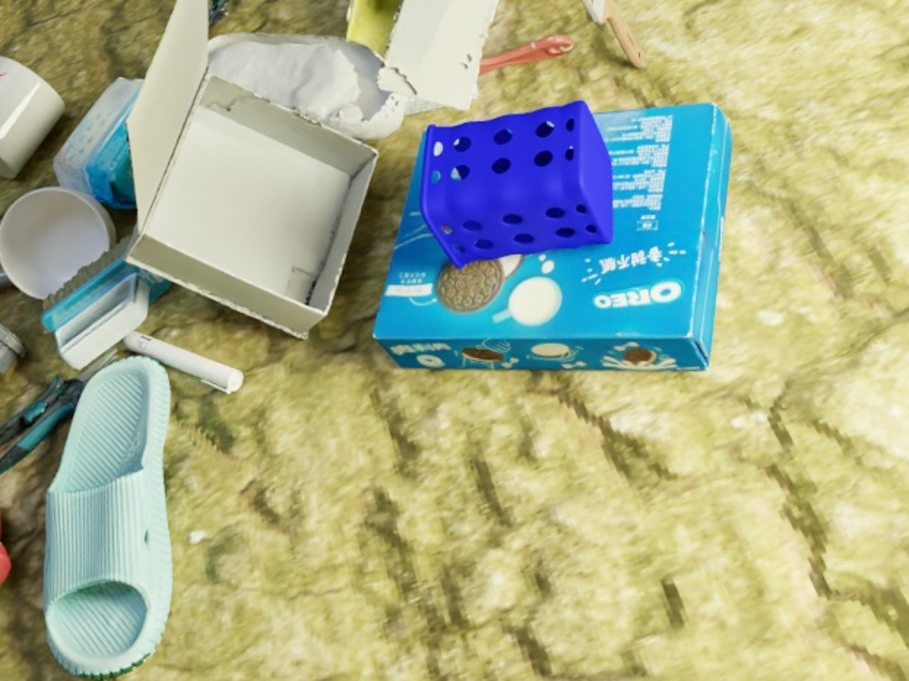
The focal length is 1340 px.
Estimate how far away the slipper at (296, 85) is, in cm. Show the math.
Edge pixels: (209, 41), (404, 118)
Actual span across the view ≈ 18.7 cm
Apparent span = √((404 − 209)² + (118 − 41)²) = 210 px
Distance = focal length × actual span / apparent span = 1340 × 18.7 / 210 = 119.3 cm
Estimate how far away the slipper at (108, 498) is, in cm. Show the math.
Edge pixels: (110, 363), (110, 677)
Actual span across the view ≈ 24.2 cm
Apparent span = 677 − 363 = 314 px
Distance = focal length × actual span / apparent span = 1340 × 24.2 / 314 = 103.3 cm
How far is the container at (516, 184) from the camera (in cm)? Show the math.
Edge pixels: (420, 199), (612, 168)
Actual span across the view ≈ 13.6 cm
Apparent span = √((612 − 420)² + (199 − 168)²) = 194 px
Distance = focal length × actual span / apparent span = 1340 × 13.6 / 194 = 93.9 cm
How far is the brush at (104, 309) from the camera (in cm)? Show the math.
Edge pixels: (59, 355), (165, 279)
Actual span across the view ≈ 11.3 cm
Apparent span = √((165 − 59)² + (355 − 279)²) = 130 px
Distance = focal length × actual span / apparent span = 1340 × 11.3 / 130 = 116.5 cm
